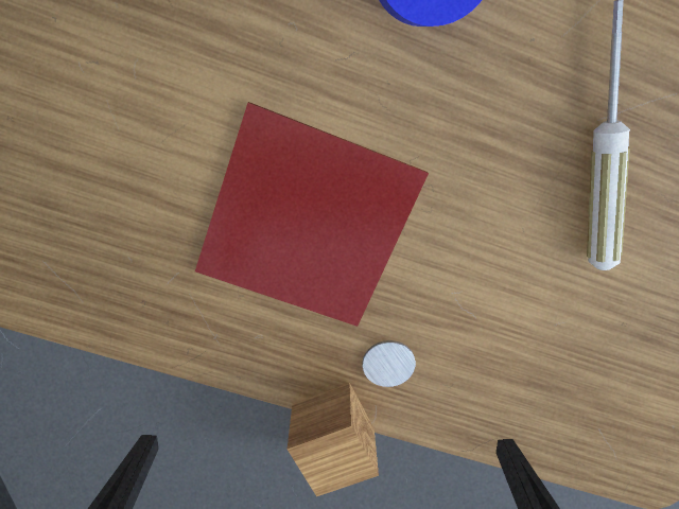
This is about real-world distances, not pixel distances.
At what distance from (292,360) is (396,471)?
8.2 centimetres

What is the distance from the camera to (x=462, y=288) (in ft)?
0.726

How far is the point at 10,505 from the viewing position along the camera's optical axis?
42.72 inches

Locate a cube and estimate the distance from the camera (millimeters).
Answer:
[332, 440], 215 millimeters

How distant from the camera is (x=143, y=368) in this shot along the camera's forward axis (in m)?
0.237

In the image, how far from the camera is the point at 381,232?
20.9 cm

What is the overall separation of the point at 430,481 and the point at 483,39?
0.205 metres

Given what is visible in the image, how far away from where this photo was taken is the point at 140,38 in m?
0.183

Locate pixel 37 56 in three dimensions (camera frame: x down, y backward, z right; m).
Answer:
(-0.069, -0.185, -0.105)

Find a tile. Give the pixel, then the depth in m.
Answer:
(307, 215), 0.206 m

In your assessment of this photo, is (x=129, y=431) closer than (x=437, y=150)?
No

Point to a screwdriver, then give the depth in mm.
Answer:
(609, 170), 190 mm

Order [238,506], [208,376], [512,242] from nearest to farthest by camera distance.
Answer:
[512,242]
[208,376]
[238,506]

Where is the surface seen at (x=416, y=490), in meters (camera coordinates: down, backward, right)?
(0.119, -0.267, 0.039)

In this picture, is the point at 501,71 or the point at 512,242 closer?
the point at 501,71

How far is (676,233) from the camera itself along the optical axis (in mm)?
212

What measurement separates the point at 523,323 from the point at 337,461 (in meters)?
0.098

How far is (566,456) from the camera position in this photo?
0.843ft

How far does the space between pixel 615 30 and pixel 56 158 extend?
7.97 inches

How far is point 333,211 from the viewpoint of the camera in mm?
205

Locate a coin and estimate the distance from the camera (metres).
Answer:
(388, 363), 0.233 metres
